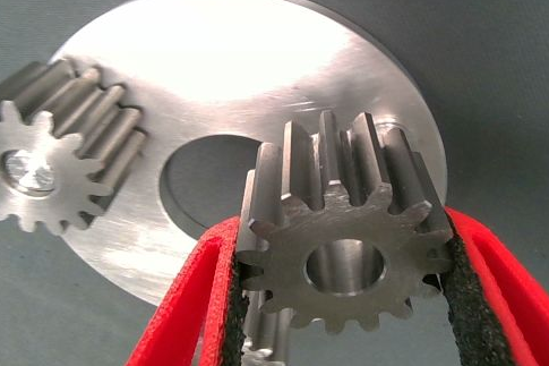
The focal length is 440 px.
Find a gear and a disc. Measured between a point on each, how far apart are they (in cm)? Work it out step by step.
Gear: pixel (44, 147), depth ≈ 10.5 cm
Disc: pixel (213, 58), depth ≈ 12.2 cm
Difference across the image ≈ 4.5 cm
Depth difference = 12.2 - 10.5 = 1.7 cm
Distance = √(difference across the image² + depth difference²) = √(4.5² + 1.7²) = 4.8 cm
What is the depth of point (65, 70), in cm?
11.9
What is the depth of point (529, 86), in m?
0.129
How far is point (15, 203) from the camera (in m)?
0.113
